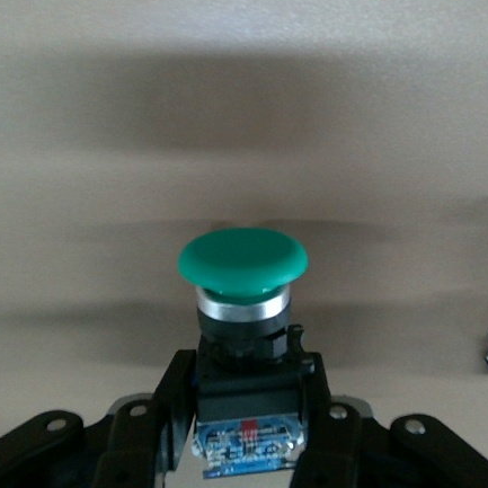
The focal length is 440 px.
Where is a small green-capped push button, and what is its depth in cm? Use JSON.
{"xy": [246, 263], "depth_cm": 12.6}
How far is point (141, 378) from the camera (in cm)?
18.5
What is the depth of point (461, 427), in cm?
19.5
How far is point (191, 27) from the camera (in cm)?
13.8
